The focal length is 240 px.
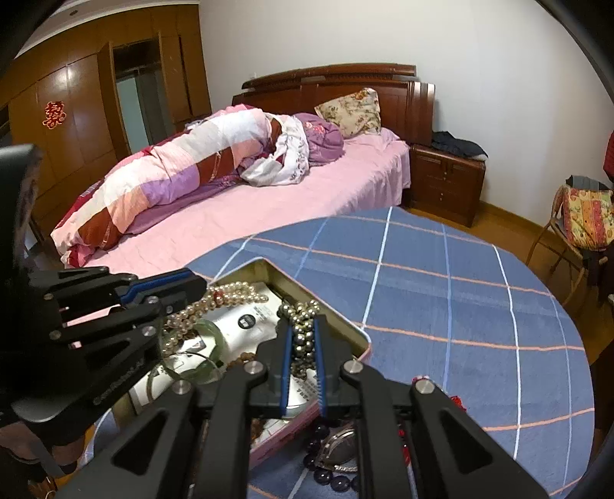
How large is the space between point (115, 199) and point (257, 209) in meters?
0.537

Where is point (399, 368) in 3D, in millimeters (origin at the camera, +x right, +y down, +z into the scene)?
(89, 93, 180)

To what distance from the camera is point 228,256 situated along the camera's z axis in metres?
0.309

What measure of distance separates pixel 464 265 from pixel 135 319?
0.340 meters

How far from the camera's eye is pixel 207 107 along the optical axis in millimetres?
2467

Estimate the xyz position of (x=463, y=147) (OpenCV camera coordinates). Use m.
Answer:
(1.120, -0.787, 1.173)

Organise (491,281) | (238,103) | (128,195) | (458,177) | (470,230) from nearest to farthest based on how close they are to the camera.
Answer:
(491,281), (128,195), (458,177), (470,230), (238,103)

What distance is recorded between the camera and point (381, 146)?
1.242 metres

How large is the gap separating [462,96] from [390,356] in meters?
1.910

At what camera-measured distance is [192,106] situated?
228.0 centimetres

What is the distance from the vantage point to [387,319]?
22.0 centimetres

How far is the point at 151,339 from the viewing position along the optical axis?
8.7 cm

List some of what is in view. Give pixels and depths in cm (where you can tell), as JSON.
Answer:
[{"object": "pink sheet", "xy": [292, 200], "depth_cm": 77.5}, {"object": "dark wooden nightstand", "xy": [445, 184], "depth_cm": 126.5}, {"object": "metal bead strand", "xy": [303, 334]}, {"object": "flowery pillow", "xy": [351, 111], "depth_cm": 133.3}, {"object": "big wooden wardrobe", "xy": [77, 111]}, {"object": "rolled-up patchwork blanket", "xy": [173, 180], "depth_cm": 73.7}]

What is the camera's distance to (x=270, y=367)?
81 mm

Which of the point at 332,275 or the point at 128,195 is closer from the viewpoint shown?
the point at 332,275

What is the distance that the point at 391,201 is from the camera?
1136mm

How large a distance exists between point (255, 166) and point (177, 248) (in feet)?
1.567

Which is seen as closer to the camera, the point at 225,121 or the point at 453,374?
the point at 453,374
